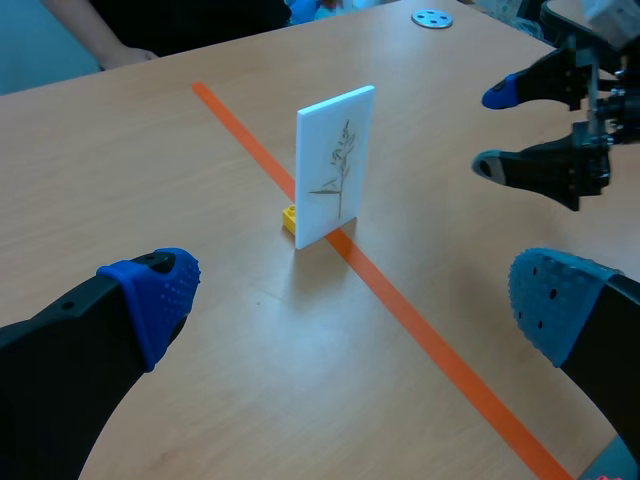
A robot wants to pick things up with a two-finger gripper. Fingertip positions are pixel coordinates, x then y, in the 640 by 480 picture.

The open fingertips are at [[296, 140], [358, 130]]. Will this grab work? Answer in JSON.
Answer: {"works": false, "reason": "too_narrow"}

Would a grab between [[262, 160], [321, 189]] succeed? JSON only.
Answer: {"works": false, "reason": "misses"}

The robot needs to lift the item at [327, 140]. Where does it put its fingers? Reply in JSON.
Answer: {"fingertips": [[291, 155], [380, 118]]}

